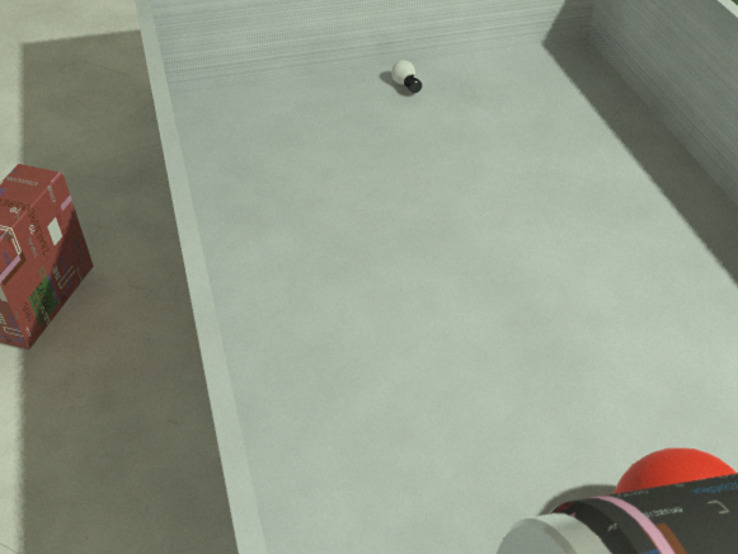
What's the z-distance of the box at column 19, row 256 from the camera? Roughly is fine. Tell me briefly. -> Looks like 49 cm.
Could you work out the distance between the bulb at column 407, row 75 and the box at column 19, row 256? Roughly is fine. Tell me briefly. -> About 35 cm.
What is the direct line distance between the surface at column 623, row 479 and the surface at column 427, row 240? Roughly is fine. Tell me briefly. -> roughly 23 cm
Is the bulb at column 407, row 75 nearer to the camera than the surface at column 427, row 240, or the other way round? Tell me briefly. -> The surface at column 427, row 240, it seems.
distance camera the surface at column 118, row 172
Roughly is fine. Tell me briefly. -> Around 64 cm.
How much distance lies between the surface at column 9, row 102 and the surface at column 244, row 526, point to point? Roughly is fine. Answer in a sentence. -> They're about 52 cm apart.
